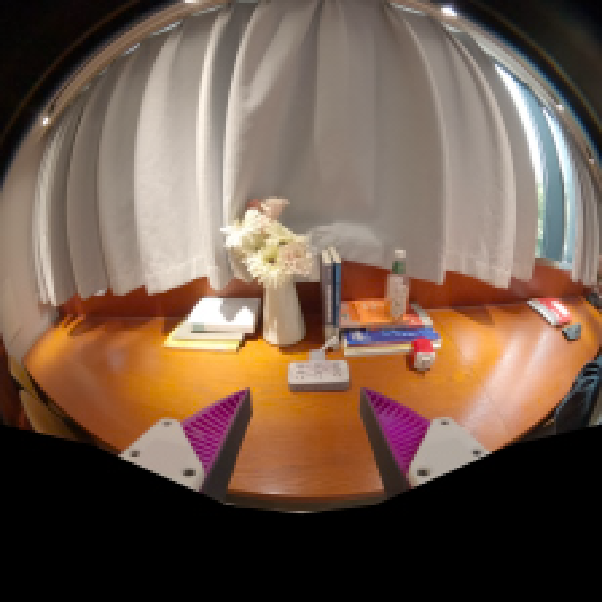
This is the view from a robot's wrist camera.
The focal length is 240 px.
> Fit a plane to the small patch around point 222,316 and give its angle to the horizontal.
10 degrees
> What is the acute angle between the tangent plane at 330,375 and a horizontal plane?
4 degrees
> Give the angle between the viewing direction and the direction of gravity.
63 degrees
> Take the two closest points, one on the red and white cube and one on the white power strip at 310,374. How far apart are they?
16.9 cm
